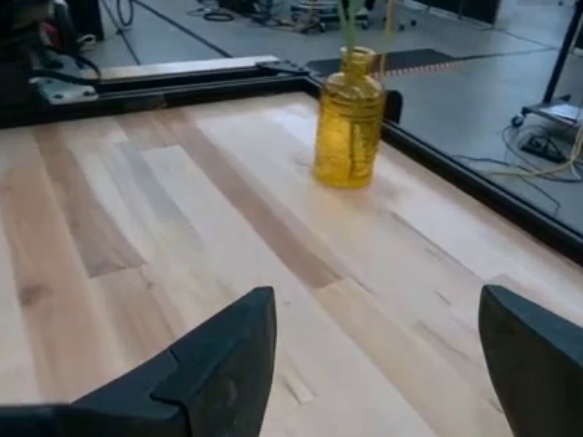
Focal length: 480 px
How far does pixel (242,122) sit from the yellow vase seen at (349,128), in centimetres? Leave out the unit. 19.0
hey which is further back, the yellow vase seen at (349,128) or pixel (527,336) yellow vase seen at (349,128)
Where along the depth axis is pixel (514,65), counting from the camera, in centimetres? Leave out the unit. 411.1
